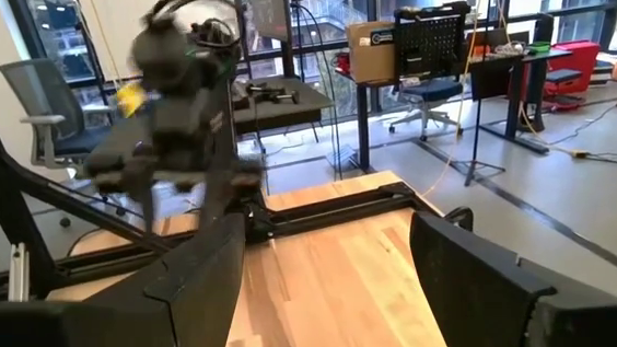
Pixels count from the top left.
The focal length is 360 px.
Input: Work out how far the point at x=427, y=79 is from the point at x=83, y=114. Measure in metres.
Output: 2.57
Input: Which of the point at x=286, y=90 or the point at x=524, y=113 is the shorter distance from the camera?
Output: point at x=286, y=90
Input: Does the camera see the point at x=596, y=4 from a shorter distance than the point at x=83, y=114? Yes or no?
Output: no
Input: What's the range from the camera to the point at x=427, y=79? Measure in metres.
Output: 2.35
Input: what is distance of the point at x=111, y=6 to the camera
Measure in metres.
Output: 2.66
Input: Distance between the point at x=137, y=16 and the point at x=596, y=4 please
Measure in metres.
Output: 5.12
